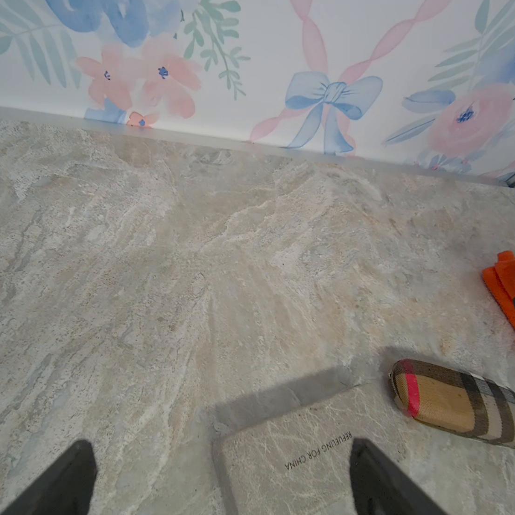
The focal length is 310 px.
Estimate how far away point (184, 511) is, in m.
0.235
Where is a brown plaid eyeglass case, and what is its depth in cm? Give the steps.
Pixel: (450, 399)
Opposite edges: (455, 433), (471, 374)
Span in pixels = √((471 - 455)² + (433 - 374)²) = 61 px
True span ≈ 6.3 cm
Distance from the camera = focal length × true span / span in pixels = 310 × 6.3 / 61 = 32.0 cm
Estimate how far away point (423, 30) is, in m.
0.394
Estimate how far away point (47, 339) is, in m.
0.266
